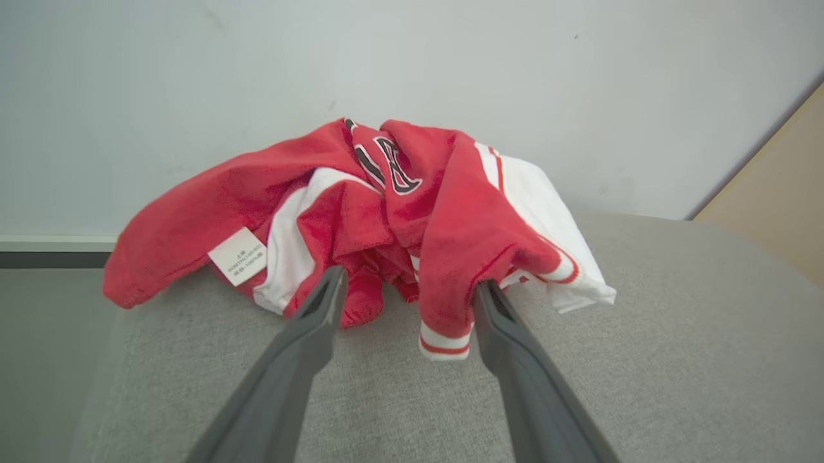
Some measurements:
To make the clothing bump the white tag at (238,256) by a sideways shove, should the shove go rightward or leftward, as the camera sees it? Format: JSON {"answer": "leftward"}
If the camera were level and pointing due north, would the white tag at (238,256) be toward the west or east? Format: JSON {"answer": "west"}
